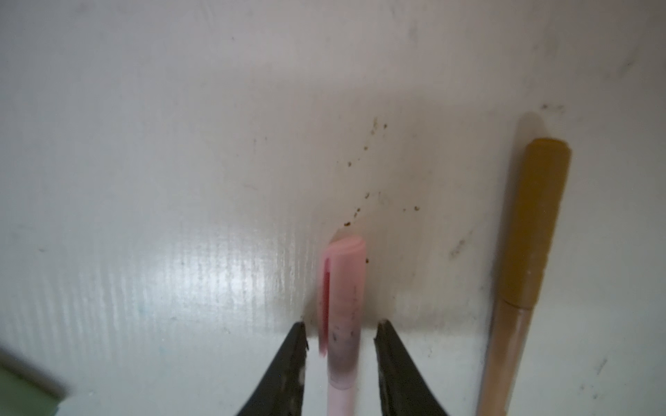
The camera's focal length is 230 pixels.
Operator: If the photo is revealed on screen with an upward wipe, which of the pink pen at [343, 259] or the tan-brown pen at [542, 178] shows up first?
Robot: The pink pen
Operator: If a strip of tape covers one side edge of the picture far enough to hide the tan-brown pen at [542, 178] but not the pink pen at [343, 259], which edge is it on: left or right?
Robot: Right
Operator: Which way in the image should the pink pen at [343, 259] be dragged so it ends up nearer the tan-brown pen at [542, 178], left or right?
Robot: Right
